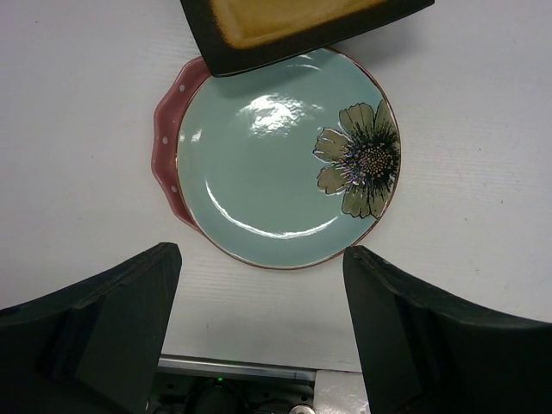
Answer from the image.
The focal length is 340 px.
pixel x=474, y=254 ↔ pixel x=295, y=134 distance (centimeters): 21.9
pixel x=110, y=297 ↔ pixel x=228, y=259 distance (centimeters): 25.7
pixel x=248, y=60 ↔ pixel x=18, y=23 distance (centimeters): 23.9
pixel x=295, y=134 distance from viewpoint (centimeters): 30.5
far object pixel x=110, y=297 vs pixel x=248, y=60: pixel x=248, y=60
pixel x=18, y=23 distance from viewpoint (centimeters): 32.1
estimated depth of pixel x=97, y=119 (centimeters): 32.9
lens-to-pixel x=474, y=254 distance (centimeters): 33.9
